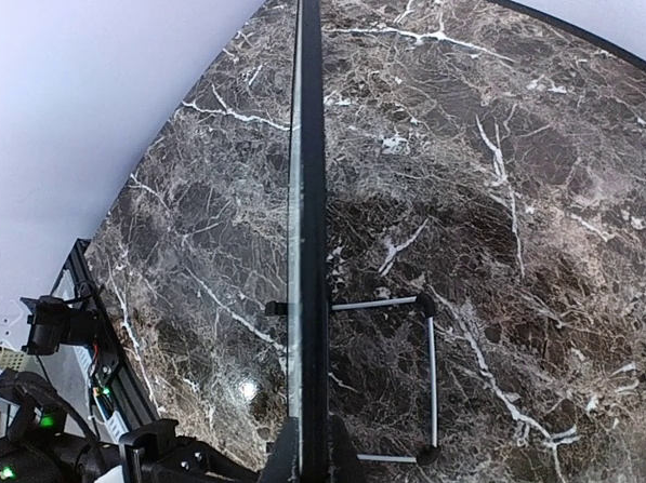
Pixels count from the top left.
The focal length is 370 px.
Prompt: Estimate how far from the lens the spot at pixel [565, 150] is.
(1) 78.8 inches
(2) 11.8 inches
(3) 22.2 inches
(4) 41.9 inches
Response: 2

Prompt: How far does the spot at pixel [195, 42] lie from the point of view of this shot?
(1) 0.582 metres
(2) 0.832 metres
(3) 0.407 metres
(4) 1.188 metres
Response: 1

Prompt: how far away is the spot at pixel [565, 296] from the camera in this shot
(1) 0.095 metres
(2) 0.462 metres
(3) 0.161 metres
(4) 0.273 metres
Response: 4

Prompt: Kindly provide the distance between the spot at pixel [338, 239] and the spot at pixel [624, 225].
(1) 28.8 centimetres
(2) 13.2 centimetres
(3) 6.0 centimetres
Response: 1

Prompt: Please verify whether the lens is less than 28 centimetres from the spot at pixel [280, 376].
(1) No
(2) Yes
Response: 1

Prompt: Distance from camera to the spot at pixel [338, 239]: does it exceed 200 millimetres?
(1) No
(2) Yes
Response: 2

